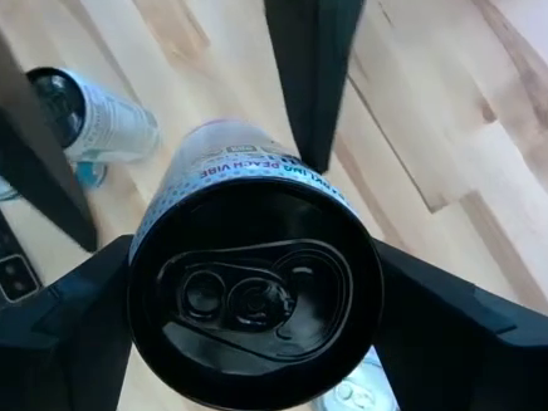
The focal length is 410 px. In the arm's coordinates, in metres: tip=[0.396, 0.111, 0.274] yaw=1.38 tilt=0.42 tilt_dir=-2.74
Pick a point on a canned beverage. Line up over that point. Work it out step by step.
Canned beverage: pixel (246, 278)
Going straight down, the gripper lands at: (259, 258)
Gap right in the image ≈ 0.001 m
Gap up in the image ≈ -0.001 m
Image right, in the arm's axes = (cos(yaw), sin(yaw)) = (cos(1.38), sin(1.38)) = (0.190, 0.982)
Image up, in the arm's axes = (-sin(yaw), cos(yaw)) = (-0.982, 0.190)
Move = gap right × image right + gap up × image up = 0.001 × (0.190, 0.982) + (-0.001) × (-0.982, 0.190) = (0.001, 0.001) m
Goal = tip + move = (0.396, 0.111) + (0.001, 0.001) = (0.397, 0.112) m
Distance to move = √(0.001² + 0.001²) = 0.001 m
Lined up before the move (within 0.02 m)? 0.001 < 0.02, so yes
